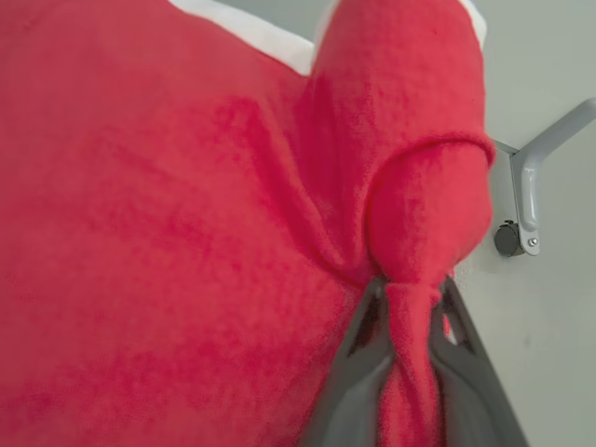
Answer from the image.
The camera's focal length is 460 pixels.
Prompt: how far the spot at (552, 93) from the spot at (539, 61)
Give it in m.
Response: roughly 0.075 m

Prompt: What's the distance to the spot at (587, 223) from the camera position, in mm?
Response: Estimated at 916 mm.

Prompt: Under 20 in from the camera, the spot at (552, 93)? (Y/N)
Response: N.

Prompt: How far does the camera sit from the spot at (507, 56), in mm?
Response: That's 613 mm.

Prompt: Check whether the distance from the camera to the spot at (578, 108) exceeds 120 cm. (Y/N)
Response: N.

